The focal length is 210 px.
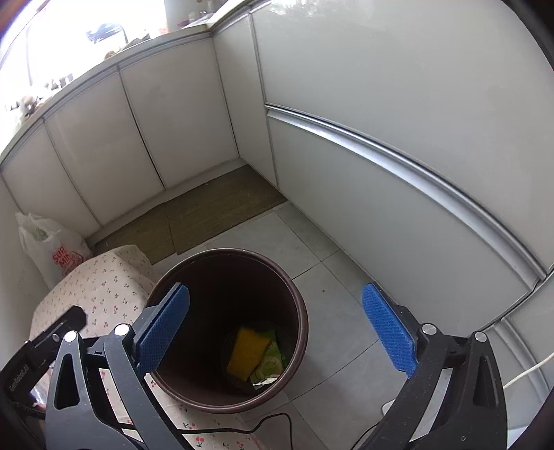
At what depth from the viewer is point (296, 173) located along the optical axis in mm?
587

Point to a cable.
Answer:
(225,430)

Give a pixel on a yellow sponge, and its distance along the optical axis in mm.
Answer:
(246,353), 439 mm

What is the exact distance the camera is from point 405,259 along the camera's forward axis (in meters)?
0.339

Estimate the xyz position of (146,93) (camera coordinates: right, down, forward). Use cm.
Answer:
(-52.3, -53.3, 61.8)

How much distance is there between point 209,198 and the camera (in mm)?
954

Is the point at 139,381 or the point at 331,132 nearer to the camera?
the point at 139,381

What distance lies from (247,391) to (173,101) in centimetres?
101.9

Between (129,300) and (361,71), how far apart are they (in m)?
0.565

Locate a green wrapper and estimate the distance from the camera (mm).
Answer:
(272,360), 430 mm

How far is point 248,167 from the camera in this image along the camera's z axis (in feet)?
3.578

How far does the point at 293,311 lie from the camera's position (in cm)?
30.2

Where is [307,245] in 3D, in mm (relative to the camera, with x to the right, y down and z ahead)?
(99, 61, 693)

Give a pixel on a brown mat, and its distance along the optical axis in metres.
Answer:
(207,214), 0.873 metres

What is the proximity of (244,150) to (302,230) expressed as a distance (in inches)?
18.34

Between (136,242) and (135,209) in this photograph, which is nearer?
(136,242)

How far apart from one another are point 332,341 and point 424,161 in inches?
17.62

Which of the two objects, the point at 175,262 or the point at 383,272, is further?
the point at 175,262

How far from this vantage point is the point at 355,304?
1.712ft

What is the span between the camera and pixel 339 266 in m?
0.617

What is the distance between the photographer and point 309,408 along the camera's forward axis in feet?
1.157

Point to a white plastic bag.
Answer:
(51,249)
